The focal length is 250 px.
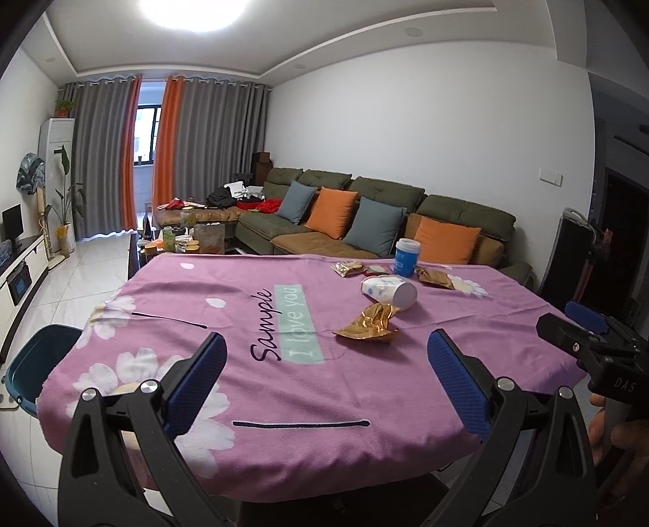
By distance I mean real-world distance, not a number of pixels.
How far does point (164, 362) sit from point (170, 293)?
14.6 cm

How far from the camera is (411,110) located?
170.5 cm

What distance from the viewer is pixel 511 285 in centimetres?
52.5

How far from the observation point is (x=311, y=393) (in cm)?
20.6

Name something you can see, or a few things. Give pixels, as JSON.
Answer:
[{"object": "window", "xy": [145, 134]}]

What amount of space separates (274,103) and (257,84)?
0.443m

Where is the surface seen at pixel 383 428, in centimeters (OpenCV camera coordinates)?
(5.0, 14.1, 17.3)

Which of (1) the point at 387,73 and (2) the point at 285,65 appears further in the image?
(2) the point at 285,65

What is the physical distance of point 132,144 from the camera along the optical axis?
2210 millimetres

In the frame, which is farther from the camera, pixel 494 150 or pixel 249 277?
pixel 494 150

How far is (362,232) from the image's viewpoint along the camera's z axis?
1718 millimetres

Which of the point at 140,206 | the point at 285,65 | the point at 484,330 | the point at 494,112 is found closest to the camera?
the point at 484,330

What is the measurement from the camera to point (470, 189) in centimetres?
146.8

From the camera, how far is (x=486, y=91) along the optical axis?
47.17 inches

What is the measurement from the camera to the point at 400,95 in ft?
5.722

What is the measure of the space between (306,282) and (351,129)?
2241 millimetres

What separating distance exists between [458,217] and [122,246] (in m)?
3.183

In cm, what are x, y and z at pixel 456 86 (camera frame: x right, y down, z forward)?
(102.9, -136.7, 136.5)
